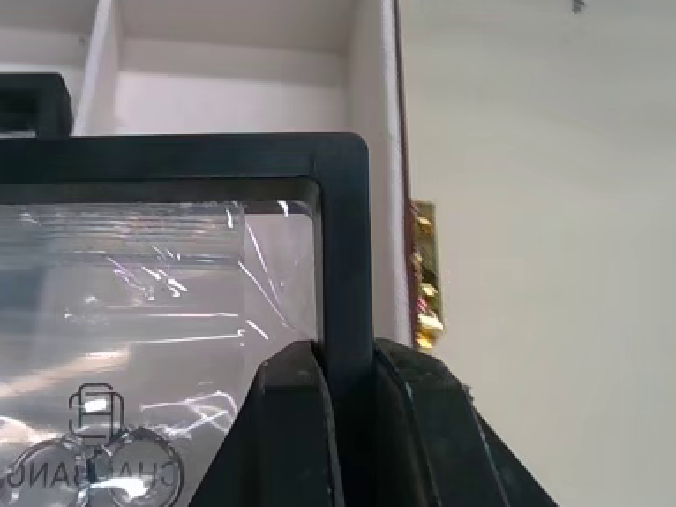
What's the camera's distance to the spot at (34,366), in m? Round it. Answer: The camera is 0.10 m from the spot at (34,366).
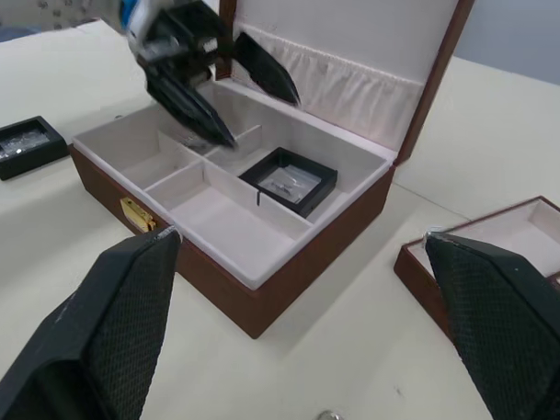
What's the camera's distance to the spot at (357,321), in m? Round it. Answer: The camera is 0.25 m from the spot at (357,321).
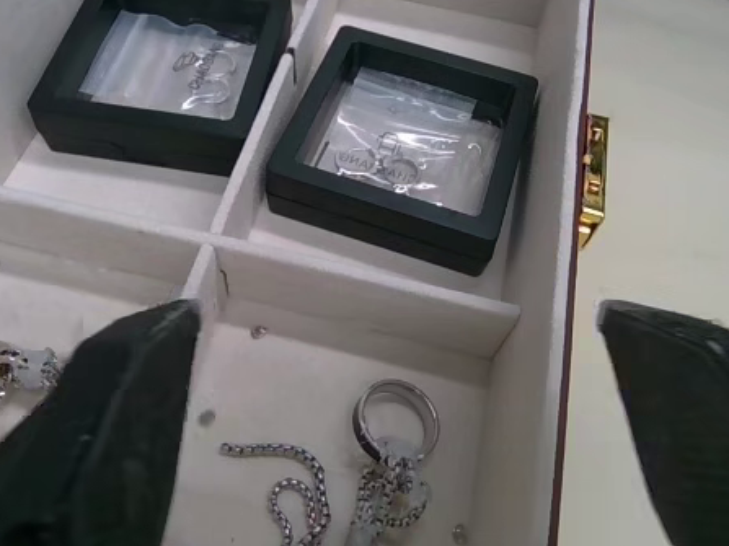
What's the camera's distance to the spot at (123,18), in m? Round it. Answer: The camera is 0.23 m from the spot at (123,18).
